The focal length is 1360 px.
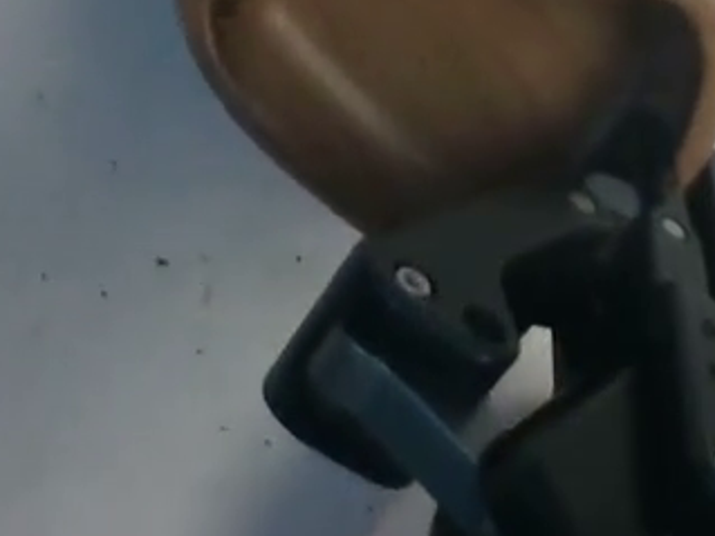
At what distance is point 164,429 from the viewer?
1.101ft

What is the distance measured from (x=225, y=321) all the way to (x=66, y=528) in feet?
0.229

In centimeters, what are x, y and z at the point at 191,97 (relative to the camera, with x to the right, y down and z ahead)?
(-3.4, -3.5, 29.4)

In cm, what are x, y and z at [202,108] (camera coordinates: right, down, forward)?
(-3.2, -3.3, 29.5)

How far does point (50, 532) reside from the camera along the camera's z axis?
34.4 cm

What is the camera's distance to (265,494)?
35.2cm

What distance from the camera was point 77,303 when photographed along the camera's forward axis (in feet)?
1.026

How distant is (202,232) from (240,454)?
0.213ft

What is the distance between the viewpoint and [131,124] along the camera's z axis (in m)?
0.294

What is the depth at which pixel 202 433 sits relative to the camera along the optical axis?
33.9 cm

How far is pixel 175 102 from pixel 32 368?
0.238 ft

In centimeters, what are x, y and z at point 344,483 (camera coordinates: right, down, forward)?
(-0.4, 5.7, 35.7)

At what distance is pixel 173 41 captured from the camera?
28.7 centimetres

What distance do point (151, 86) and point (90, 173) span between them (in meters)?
0.023

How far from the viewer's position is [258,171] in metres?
0.305

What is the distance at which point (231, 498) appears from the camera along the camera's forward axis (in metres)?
0.351
